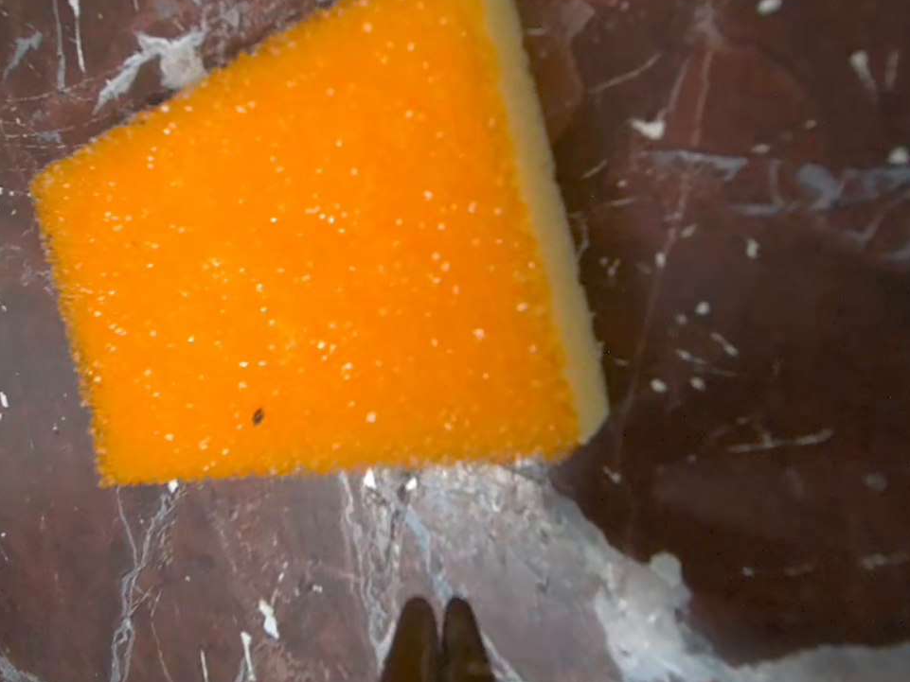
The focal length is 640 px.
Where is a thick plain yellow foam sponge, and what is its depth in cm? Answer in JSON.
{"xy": [310, 242], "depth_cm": 10.5}
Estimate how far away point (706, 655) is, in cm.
10.2
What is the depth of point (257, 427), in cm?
11.7
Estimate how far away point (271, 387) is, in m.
0.114
